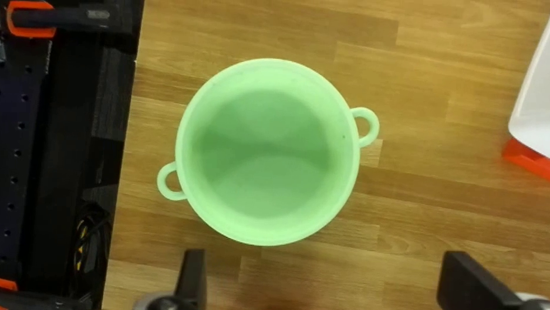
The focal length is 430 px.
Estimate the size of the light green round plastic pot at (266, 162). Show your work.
Actual span: about 15.5 cm
Opposite edges: (226, 236), (309, 69)
Span in the image = sqrt((309 - 226)^2 + (236 - 69)^2) = 186 px
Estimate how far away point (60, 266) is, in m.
0.42
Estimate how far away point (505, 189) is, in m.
0.42
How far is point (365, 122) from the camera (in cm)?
41.2
